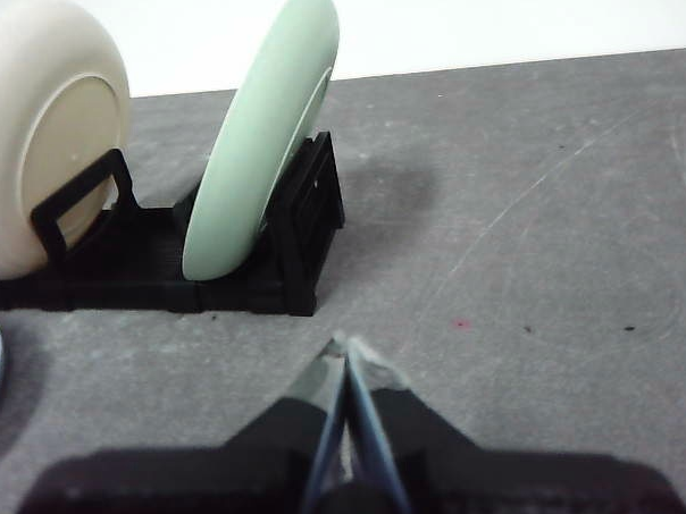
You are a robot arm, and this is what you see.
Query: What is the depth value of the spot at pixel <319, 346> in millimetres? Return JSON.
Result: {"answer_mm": 304}
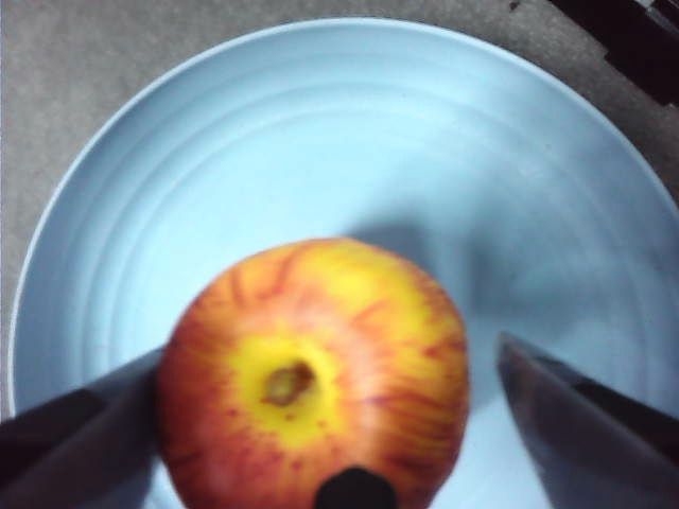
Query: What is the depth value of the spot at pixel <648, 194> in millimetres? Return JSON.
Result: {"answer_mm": 125}
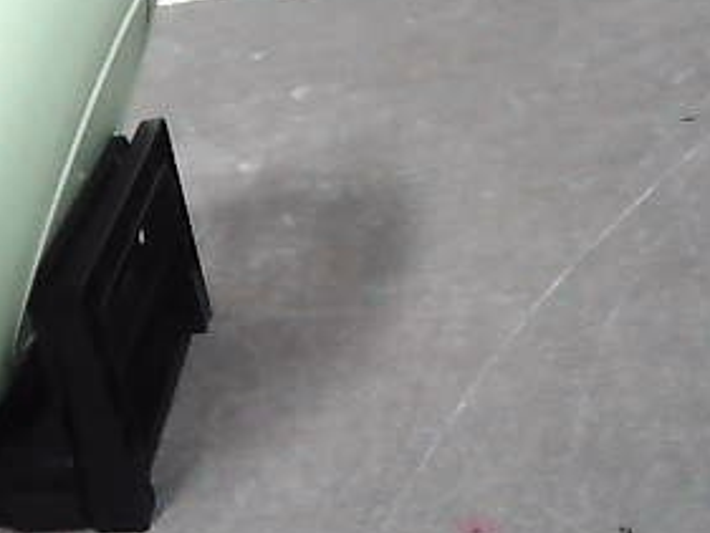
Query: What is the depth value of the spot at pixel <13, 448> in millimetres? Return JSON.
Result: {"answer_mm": 315}
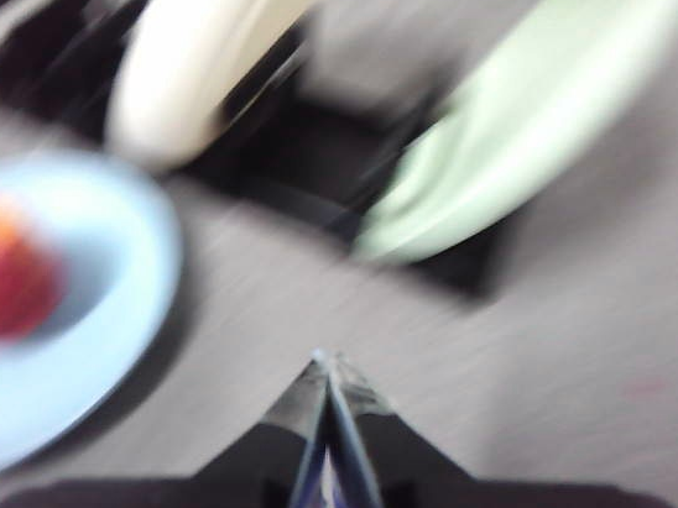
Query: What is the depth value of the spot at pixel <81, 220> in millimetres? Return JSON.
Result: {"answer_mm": 369}
